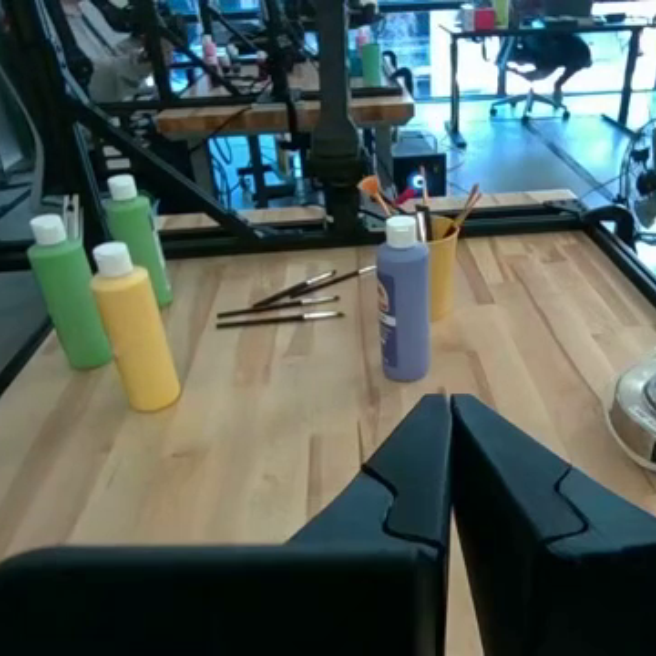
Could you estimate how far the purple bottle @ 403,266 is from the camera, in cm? 52.6 centimeters.
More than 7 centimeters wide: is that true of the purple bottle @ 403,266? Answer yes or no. No.
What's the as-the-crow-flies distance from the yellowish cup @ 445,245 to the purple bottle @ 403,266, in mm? 123 millimeters.
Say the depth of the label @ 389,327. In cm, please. 57.0 centimeters.
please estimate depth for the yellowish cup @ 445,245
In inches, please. 25.0 inches.
